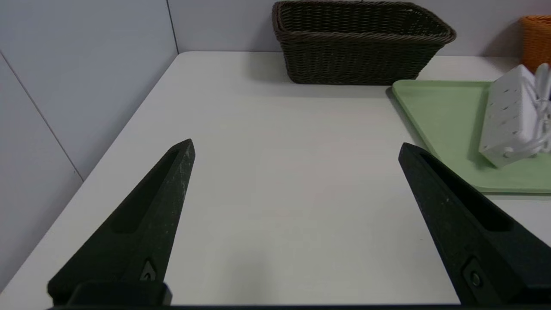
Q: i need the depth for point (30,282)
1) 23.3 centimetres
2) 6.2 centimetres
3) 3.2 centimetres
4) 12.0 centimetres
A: 1
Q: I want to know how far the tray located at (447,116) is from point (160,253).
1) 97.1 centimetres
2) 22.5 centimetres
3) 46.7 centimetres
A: 3
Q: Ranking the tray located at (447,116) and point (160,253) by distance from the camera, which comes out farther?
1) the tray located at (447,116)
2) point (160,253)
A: 1
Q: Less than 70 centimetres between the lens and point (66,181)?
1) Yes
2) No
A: 1
